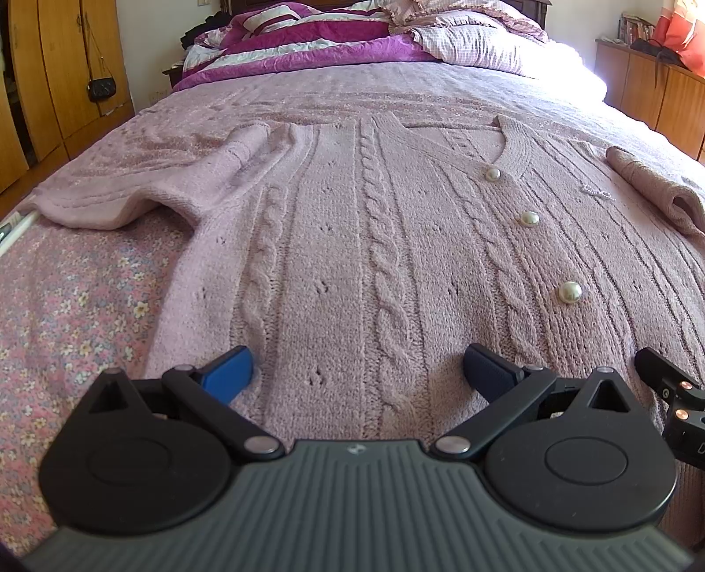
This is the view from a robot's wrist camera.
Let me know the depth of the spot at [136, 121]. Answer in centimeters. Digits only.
71.7
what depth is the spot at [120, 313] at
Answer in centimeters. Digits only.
16.3
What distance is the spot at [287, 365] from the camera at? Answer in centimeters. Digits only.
13.6
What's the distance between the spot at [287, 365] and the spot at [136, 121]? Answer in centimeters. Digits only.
96.4
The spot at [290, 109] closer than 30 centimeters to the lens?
no
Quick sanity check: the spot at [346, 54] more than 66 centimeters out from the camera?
yes
